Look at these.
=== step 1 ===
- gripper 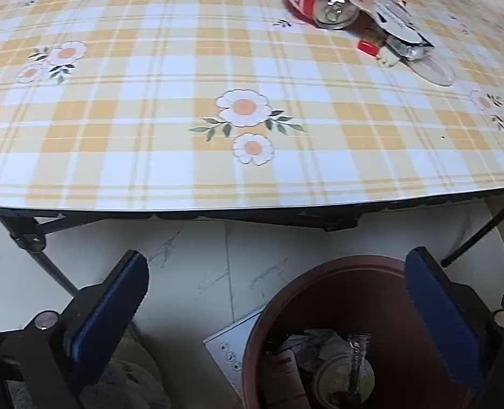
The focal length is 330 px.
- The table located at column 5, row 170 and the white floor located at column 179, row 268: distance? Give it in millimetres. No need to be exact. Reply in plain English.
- Approximately 510 mm.
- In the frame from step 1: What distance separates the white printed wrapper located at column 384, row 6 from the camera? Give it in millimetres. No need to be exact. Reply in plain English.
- It's about 284 mm away.
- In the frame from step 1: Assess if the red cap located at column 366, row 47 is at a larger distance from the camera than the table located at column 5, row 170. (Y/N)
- Y
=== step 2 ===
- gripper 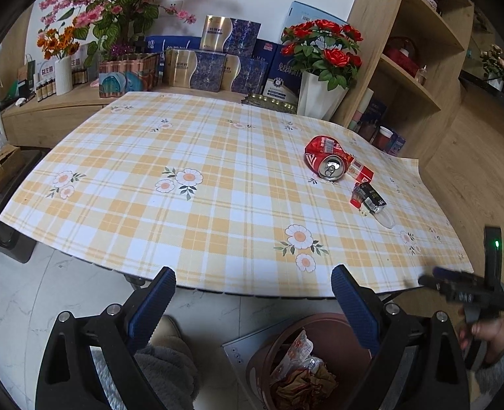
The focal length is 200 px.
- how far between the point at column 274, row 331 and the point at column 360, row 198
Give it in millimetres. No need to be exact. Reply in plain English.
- Straight line: 466 mm.
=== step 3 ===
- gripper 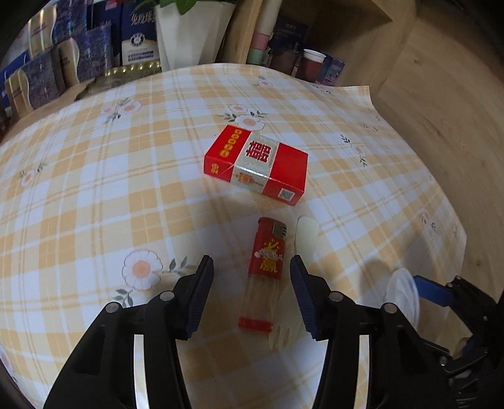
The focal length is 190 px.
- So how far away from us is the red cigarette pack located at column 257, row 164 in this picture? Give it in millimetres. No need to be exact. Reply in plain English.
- About 159 mm.
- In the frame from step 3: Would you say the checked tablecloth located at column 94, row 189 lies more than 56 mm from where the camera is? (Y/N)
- Y
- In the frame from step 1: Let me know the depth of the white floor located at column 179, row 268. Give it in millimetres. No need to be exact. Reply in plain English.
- It's 662 mm away.
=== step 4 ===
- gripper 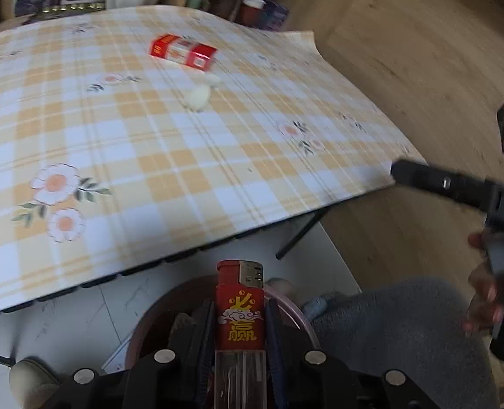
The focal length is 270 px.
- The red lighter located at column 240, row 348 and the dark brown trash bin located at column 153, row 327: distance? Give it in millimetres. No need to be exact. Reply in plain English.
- About 230 mm.
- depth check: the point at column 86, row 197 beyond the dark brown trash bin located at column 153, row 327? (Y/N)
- N
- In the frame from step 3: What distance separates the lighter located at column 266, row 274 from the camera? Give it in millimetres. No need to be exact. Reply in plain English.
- Looks like 123 mm.
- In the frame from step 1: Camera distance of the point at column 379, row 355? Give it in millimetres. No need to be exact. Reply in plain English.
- 445 mm or so.
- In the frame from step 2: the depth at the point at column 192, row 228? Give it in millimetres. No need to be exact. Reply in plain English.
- About 220 mm.
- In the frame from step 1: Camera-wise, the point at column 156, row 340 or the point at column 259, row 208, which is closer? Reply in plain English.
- The point at column 259, row 208, by the look of it.
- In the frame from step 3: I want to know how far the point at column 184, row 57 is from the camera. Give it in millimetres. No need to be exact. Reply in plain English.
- Somewhere near 294 mm.
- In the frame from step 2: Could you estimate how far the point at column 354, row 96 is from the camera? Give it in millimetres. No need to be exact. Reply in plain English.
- Depth: 566 mm.
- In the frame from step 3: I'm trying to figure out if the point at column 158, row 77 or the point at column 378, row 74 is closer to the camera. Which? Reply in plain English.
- The point at column 158, row 77 is the nearer one.
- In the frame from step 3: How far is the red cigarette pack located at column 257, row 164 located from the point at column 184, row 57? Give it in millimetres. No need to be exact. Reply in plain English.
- About 331 mm, straight-line.
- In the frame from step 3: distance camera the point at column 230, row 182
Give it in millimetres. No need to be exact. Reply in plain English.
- 171 mm or so.
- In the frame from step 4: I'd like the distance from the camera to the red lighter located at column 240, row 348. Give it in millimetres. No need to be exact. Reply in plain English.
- The red lighter located at column 240, row 348 sits about 96 mm away.
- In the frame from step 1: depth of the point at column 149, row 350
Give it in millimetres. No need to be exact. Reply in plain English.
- Depth: 565 mm.
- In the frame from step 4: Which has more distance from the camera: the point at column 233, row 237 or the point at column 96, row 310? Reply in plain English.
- The point at column 96, row 310 is more distant.
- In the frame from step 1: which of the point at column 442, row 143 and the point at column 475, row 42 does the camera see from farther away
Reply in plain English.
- My answer is the point at column 475, row 42.
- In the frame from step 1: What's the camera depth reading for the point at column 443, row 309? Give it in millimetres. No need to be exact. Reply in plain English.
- Approximately 80 mm.
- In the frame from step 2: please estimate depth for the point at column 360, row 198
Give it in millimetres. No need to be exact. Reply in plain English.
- Maybe 343 mm.
